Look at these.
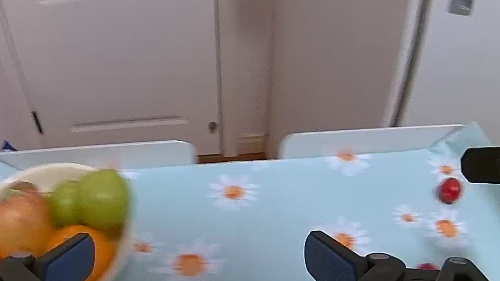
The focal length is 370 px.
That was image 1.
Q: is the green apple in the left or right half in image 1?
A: left
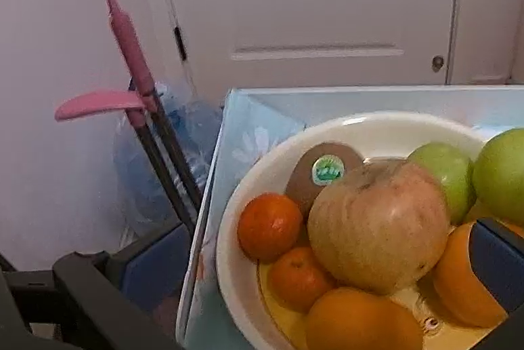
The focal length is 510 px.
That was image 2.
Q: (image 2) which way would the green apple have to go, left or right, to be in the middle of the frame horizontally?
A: left
